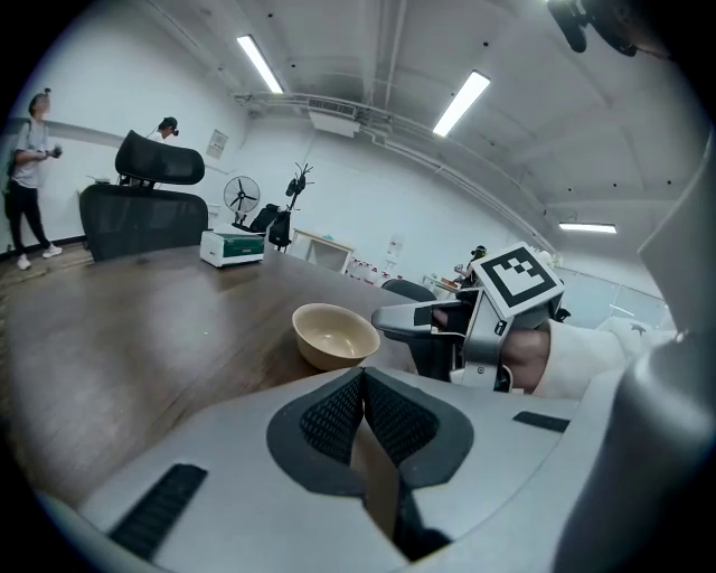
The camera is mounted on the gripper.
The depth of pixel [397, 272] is 3.34 meters.
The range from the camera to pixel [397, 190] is 3.05 meters.
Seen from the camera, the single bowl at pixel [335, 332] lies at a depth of 0.26 meters.
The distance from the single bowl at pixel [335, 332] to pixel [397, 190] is 3.49 meters.
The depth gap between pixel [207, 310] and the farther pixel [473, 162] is 2.46 meters.
